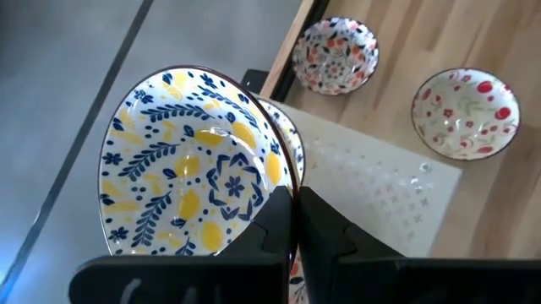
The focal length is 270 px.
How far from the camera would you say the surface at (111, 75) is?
165 centimetres
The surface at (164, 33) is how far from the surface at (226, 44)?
41 centimetres
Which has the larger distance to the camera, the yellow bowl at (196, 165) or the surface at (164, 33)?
the surface at (164, 33)
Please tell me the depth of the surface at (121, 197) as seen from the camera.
15 centimetres
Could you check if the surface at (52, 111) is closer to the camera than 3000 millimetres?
yes
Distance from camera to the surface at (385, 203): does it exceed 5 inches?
yes
